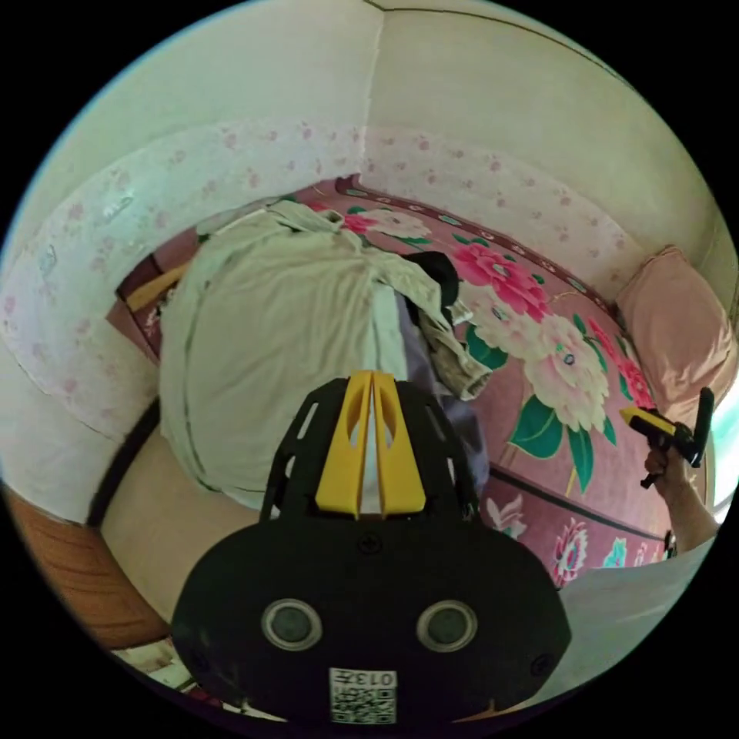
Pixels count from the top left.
> i need the depth for the surface at column 403, row 240
Measure in cm. Round it.
82 centimetres.
